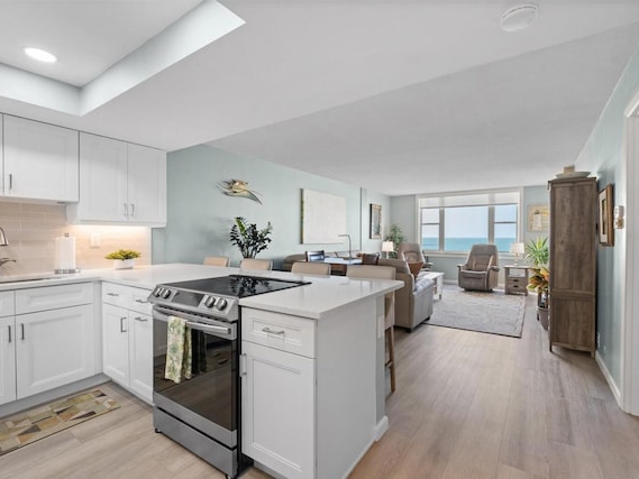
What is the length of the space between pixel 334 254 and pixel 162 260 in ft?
12.9

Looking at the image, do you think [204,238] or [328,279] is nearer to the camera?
[328,279]

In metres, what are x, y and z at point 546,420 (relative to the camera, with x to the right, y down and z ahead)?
(1.56, 1.24, 2.27)

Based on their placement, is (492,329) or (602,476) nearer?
(602,476)

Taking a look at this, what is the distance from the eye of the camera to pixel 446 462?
1.88m

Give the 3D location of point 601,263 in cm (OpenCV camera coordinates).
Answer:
(273, 23, 319)

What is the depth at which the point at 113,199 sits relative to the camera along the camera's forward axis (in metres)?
3.26

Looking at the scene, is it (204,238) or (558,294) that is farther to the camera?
(204,238)

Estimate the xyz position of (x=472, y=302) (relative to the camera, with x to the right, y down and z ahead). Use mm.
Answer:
(2815, 1159, 6117)

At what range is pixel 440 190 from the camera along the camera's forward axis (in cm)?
849

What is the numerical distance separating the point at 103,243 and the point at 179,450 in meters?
2.27

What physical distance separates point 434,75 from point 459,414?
229 cm

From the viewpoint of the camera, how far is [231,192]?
16.0 feet

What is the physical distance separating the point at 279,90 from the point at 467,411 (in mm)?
2619

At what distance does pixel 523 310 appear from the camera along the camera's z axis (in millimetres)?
5481

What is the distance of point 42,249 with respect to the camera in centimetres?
302

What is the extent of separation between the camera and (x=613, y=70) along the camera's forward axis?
244 centimetres

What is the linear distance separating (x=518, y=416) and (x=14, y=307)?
3.63 meters

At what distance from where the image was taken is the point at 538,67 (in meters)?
2.41

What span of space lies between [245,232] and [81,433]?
9.63 ft

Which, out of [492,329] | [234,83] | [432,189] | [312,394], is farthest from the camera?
[432,189]

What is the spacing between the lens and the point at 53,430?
2.28 m

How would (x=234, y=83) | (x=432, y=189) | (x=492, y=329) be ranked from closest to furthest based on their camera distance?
(x=234, y=83) → (x=492, y=329) → (x=432, y=189)
